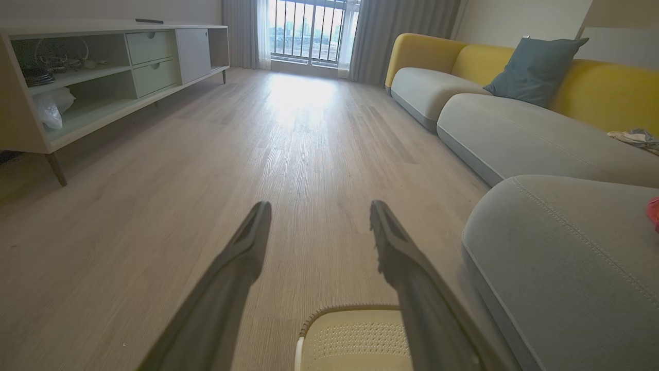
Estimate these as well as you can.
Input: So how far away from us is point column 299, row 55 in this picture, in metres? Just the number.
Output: 3.308
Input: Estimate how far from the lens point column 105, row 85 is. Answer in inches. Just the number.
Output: 43.6
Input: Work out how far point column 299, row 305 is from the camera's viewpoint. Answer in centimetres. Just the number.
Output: 60.4
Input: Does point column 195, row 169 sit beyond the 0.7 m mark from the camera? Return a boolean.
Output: true
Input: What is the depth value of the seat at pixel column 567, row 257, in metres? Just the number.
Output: 0.422
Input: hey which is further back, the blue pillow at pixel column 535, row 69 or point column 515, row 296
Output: blue pillow at pixel column 535, row 69
